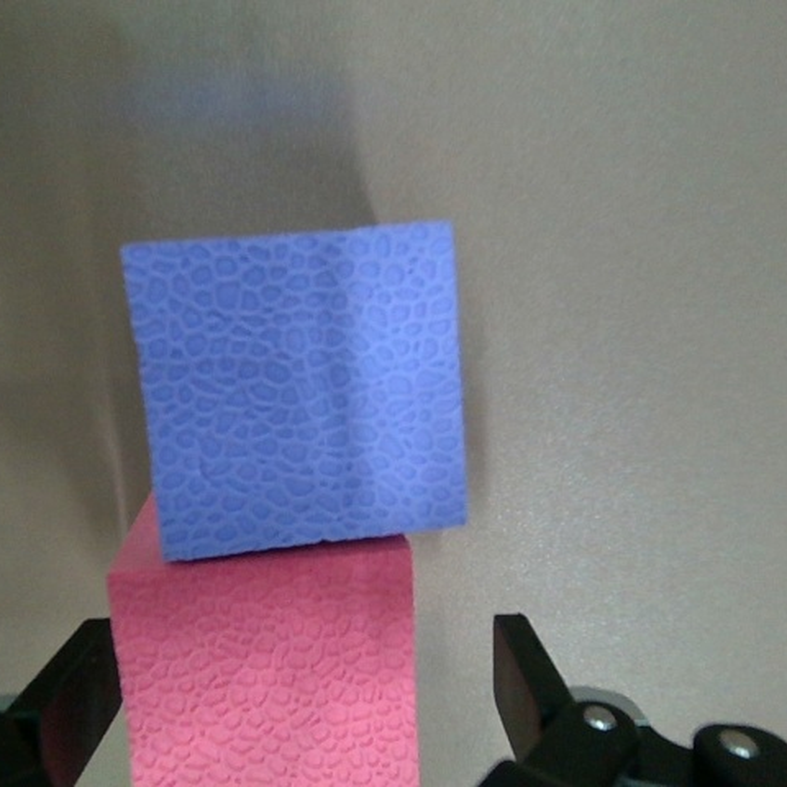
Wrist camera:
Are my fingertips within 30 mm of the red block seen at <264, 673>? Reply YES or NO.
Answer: NO
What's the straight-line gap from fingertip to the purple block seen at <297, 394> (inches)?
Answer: 3.1
